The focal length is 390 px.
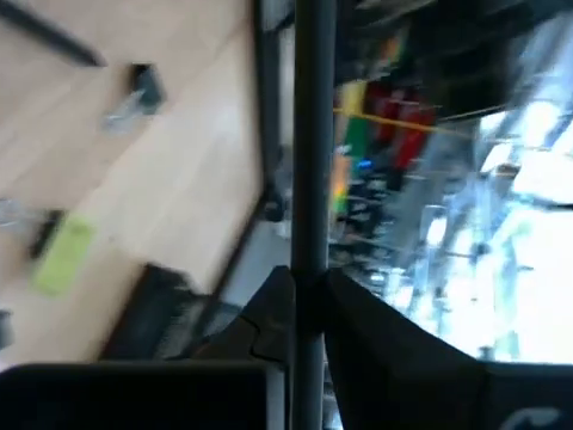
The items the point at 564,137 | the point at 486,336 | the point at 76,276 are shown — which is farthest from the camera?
the point at 486,336

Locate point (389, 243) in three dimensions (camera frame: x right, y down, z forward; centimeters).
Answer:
(123.5, 33.8, 471.5)

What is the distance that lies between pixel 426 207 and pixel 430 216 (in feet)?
0.39

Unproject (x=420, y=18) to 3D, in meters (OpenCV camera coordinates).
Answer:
(0.075, -0.110, 0.220)

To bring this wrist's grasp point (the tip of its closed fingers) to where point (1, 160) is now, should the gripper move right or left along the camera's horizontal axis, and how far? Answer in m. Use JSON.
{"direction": "left", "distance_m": 0.153}

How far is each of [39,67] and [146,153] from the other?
0.12 m

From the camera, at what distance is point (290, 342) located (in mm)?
65

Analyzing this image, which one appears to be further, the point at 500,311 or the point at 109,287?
the point at 500,311

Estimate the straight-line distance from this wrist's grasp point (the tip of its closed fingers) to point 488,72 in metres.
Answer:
0.19

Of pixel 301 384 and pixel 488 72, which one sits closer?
pixel 301 384

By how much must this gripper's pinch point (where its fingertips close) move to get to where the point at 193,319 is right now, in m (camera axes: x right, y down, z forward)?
(-0.100, 0.087, 0.279)

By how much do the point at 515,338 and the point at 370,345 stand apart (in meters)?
4.37

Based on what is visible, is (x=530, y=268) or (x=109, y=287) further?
(x=530, y=268)

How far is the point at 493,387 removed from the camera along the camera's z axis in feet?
0.12

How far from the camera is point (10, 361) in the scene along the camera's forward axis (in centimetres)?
22.7

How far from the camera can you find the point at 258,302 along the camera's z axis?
80mm

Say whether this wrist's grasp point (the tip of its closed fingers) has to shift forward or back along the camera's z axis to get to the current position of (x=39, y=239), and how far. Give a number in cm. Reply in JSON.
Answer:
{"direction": "forward", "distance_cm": 11.8}

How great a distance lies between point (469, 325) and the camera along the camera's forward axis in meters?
4.28

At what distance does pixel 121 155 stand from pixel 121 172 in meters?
0.01

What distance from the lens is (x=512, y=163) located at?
4082 mm

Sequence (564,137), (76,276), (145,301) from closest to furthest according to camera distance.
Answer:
1. (76,276)
2. (145,301)
3. (564,137)

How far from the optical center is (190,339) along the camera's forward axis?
377 mm

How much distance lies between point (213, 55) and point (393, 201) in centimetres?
453.8

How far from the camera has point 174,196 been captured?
1.260 ft

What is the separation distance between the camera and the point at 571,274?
11.339 ft

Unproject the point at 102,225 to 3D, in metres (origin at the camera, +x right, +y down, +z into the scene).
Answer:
(-0.139, 0.008, 0.283)

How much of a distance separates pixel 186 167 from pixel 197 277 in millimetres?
163
